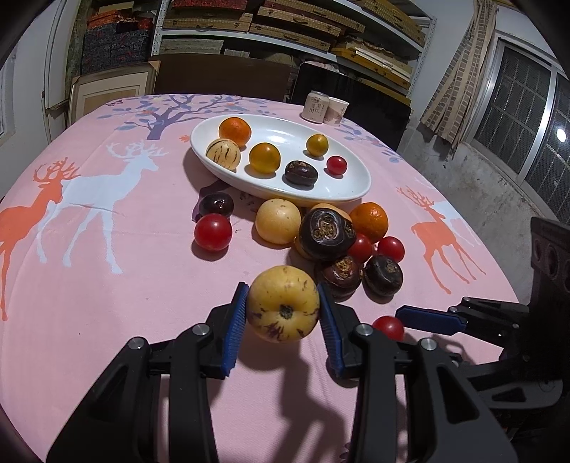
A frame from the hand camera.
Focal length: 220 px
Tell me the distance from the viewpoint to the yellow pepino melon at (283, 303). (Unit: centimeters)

~9.8 cm.

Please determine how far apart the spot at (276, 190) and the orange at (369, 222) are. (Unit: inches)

~3.8 in.

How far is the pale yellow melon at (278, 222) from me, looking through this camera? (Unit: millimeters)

~183 mm.

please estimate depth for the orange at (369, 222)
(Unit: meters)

~0.205 m.

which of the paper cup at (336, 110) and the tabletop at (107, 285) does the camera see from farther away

The paper cup.

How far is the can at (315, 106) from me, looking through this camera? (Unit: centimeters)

~53.4 cm.

